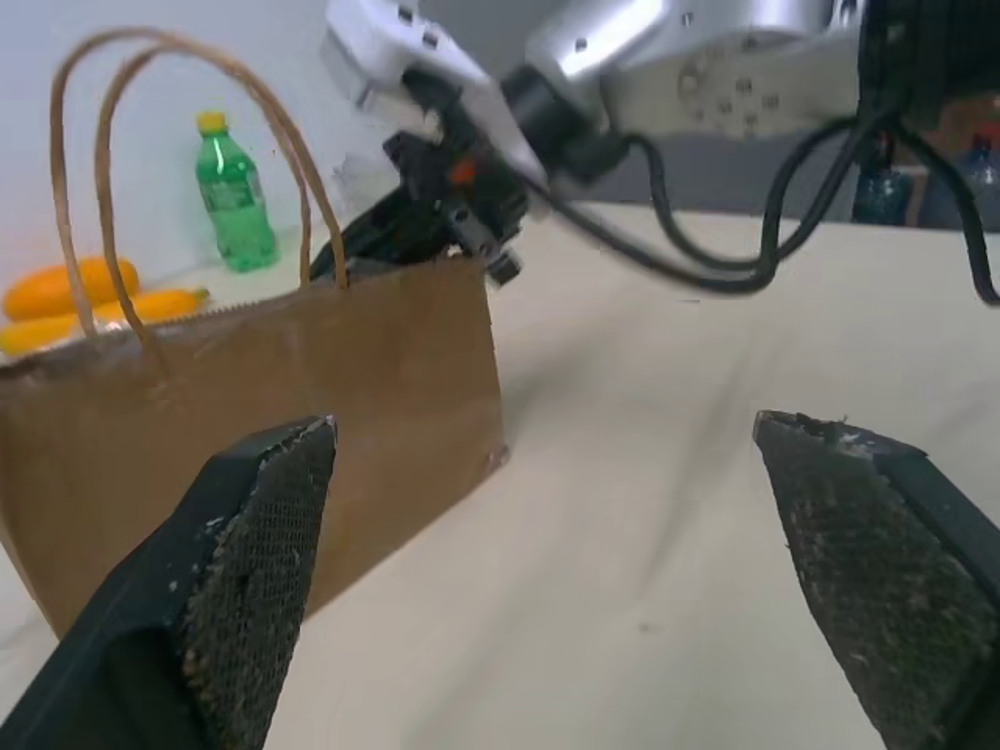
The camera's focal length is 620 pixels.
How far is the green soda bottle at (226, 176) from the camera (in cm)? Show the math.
Real size ~ 16.0 cm
Edge pixels: (209, 110), (252, 269)
Apparent size = sqrt((252 - 209)**2 + (269 - 110)**2) = 165 px
Depth = focal length * real size / apparent size = 620 * 16.0 / 165 = 60.1 cm
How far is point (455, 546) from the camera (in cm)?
28.5
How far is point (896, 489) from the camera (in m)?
0.069
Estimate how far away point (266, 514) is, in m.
0.073
